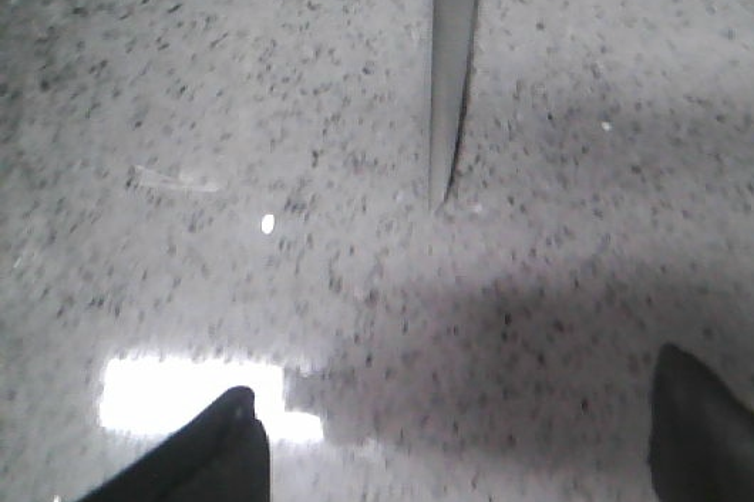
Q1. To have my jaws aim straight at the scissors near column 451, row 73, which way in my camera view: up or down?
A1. up

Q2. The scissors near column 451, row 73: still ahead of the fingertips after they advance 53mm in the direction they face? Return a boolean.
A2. true

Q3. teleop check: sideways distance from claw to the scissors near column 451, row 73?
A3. left: 4mm

